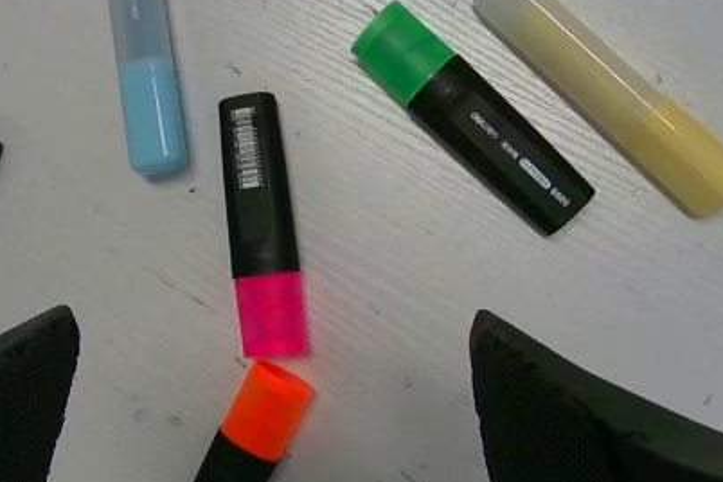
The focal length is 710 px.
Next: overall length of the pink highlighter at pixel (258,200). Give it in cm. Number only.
10.5
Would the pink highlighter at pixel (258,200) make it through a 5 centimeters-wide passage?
Yes
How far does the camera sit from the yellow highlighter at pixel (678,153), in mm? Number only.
244
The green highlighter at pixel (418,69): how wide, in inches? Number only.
1.1
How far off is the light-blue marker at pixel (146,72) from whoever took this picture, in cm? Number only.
28.8
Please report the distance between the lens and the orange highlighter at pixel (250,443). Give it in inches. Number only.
10.9
